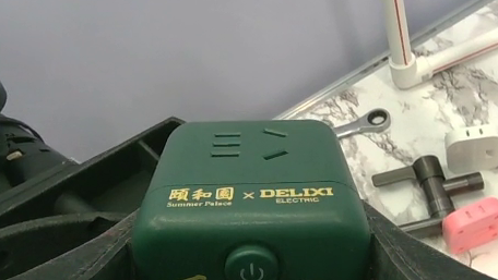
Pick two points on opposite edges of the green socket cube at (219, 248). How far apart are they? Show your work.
Actual size ≈ 5.3 cm
Edges: (133, 252), (368, 243)
Apparent size = √((368 − 133)² + (252 − 243)²) = 235 px
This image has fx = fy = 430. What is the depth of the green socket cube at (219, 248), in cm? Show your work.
Depth = focal length × actual size ÷ apparent size = 430 × 5.3 ÷ 235 = 9.7 cm
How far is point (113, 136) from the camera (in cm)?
59.9
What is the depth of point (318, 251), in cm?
9.6
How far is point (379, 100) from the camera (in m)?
0.594
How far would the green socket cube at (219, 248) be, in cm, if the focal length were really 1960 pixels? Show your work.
Depth = focal length × actual size ÷ apparent size = 1960 × 5.3 ÷ 235 = 44.2 cm
